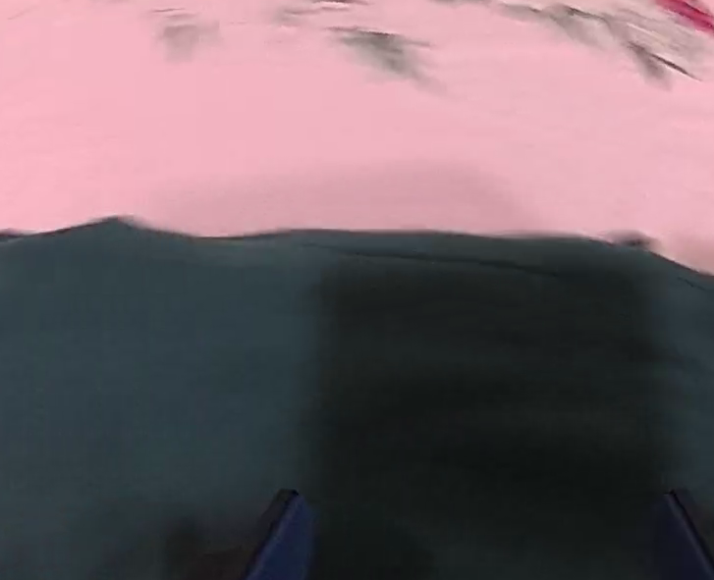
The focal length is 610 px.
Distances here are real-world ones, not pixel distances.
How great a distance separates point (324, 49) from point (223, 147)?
0.08 m

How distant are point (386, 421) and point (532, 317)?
5.9 cm

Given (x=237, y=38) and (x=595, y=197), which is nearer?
(x=595, y=197)

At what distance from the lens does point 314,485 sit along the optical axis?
0.576 feet

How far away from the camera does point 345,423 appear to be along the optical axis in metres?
0.18

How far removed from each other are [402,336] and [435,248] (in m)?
0.04

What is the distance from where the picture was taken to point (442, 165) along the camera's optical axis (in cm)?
26.8

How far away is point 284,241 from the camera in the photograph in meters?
0.22

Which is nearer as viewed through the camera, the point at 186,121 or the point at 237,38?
the point at 186,121

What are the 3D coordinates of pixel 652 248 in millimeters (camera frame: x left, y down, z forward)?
(-132, -21, 249)

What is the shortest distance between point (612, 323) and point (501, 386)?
4.5 cm

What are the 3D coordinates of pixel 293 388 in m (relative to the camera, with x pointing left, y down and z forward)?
(0.021, 0.031, 0.190)

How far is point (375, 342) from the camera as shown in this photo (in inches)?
7.66

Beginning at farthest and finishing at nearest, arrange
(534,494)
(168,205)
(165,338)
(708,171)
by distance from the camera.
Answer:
(708,171)
(168,205)
(165,338)
(534,494)

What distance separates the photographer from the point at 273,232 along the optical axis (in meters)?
0.24

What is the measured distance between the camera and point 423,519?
0.17 m

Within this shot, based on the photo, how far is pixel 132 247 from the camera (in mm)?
214

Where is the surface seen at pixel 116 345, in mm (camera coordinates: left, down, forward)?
(86, 18, 201)

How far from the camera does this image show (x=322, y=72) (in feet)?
0.97

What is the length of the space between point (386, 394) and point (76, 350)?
11.3 cm

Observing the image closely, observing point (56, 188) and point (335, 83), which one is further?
point (335, 83)

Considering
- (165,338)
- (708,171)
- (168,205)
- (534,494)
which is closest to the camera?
(534,494)

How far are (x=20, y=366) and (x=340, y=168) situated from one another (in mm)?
156
